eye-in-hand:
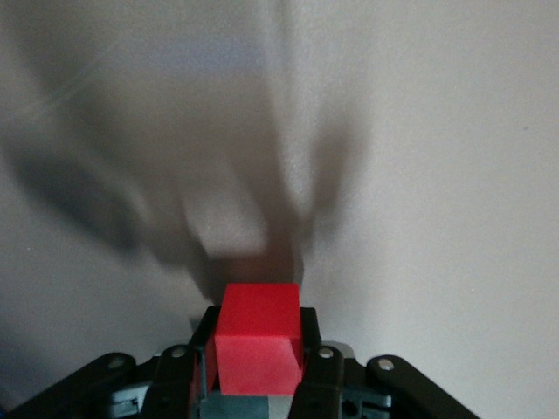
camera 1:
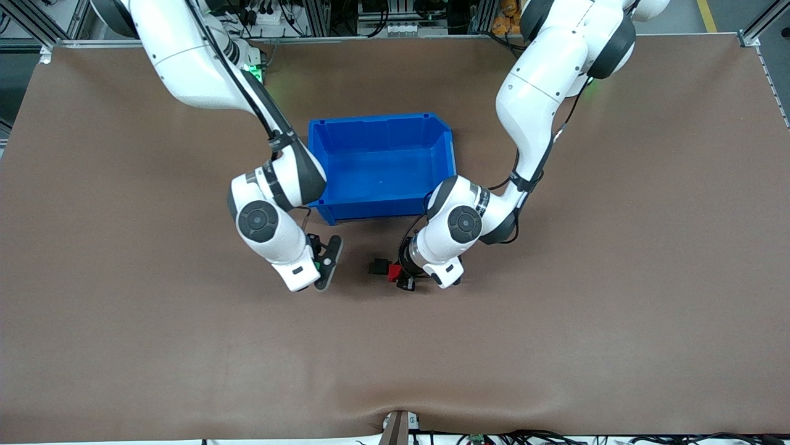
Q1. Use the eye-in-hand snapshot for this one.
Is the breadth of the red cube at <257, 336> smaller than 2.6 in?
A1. yes

